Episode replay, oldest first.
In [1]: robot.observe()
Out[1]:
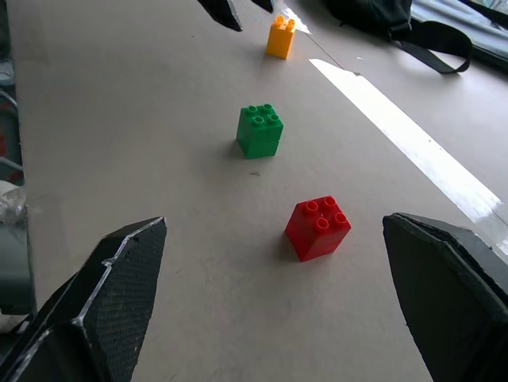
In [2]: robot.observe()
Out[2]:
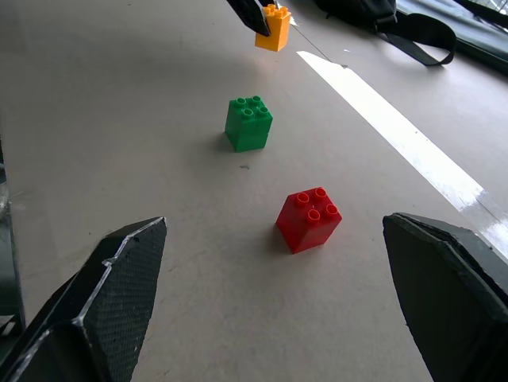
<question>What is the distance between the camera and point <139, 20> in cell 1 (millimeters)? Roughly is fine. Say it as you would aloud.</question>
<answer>four hundred fourteen millimetres</answer>
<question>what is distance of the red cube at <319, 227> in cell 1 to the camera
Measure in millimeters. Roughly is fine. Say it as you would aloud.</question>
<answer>two hundred millimetres</answer>
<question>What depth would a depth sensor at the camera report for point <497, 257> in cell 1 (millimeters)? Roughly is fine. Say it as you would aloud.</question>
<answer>sixty-six millimetres</answer>
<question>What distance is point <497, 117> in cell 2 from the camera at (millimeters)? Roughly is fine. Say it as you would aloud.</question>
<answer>four hundred twenty-four millimetres</answer>
